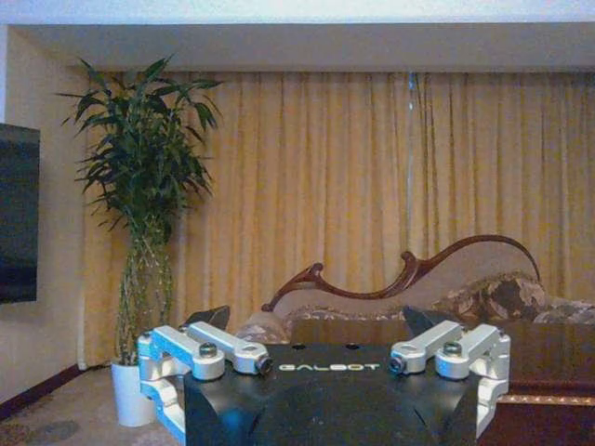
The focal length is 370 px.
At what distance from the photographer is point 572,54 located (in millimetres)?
2394

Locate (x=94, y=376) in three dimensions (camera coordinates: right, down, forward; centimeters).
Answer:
(-151.2, 110.2, 267.9)

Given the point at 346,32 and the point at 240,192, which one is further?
the point at 240,192

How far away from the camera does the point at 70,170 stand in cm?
266.2

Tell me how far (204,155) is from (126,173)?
86.5 cm

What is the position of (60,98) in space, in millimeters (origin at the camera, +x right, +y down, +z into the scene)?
(-1660, -904, 2526)

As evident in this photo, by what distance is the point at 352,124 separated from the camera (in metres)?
2.820

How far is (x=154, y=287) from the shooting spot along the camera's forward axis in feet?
7.420

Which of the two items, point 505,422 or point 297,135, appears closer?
point 505,422

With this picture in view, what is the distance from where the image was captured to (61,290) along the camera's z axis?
2.591 m

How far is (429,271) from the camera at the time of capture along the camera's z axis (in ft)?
7.417

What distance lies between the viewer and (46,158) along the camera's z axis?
242.9 cm

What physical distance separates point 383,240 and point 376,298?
2.152 ft

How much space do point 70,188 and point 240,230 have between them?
1.277 m

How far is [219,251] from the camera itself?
2.809 metres

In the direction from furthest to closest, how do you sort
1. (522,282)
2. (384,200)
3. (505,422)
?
(384,200), (522,282), (505,422)

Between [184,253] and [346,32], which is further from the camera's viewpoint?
[184,253]

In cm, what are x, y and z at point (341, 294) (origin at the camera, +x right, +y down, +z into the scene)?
(26.0, 40.8, 224.8)

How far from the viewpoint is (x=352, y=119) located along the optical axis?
2.821 meters

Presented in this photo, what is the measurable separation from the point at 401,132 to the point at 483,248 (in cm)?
109.3

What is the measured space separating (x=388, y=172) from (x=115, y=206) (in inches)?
74.60

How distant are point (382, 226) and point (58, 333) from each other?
2.455 m

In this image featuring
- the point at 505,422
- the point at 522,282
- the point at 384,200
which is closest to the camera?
the point at 505,422
